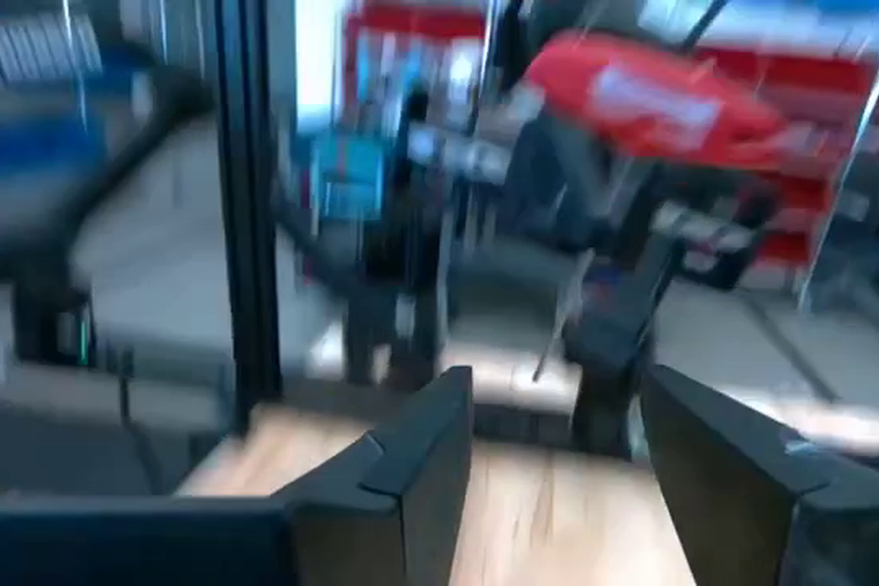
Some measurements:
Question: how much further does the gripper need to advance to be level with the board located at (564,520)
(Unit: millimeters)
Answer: Approx. 267mm

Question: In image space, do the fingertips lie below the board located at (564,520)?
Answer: No

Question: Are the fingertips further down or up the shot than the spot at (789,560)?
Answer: Up

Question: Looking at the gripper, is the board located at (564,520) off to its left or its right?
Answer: Right

